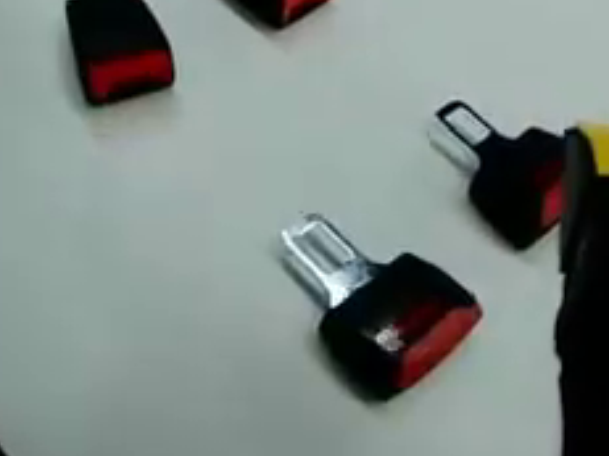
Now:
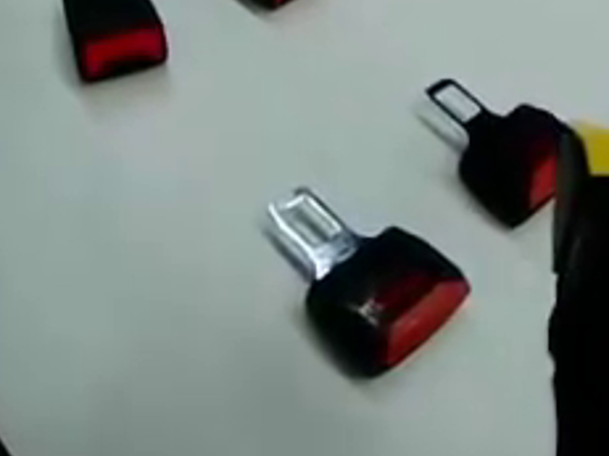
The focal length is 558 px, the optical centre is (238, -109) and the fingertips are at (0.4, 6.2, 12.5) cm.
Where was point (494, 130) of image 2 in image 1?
[504, 153]
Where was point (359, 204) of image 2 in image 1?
[372, 230]
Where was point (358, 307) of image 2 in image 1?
[373, 334]
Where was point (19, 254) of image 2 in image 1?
[24, 273]
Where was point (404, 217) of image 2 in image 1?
[417, 243]
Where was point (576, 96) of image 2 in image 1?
[582, 104]
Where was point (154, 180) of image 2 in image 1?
[163, 204]
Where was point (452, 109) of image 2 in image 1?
[462, 132]
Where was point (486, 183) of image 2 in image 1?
[496, 205]
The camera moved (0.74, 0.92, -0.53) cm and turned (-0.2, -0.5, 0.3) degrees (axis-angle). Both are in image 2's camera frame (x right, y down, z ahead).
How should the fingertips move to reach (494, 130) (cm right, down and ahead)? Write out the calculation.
Match in image 1: (504, 153)
Lens distortion: too large to triangulate
Depth ~ 22.0 cm
Right of the camera ~ 11.8 cm
Down from the camera ~ 11.0 cm
From the fingertips = (right, down, depth) - fingertips = (11.8, 11.0, 22.0) - (0.4, 6.2, 12.5) = (11.4, 4.8, 9.5) cm
Between the fingers? no
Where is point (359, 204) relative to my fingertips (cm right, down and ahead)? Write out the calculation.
Match in image 1: (372, 230)
Lens distortion: too large to triangulate
Depth ~ 21.6 cm
Right of the camera ~ 5.4 cm
Down from the camera ~ 13.9 cm
From the fingertips = (right, down, depth) - fingertips = (5.4, 13.9, 21.6) - (0.4, 6.2, 12.5) = (5.0, 7.7, 9.1) cm
Between the fingers? no
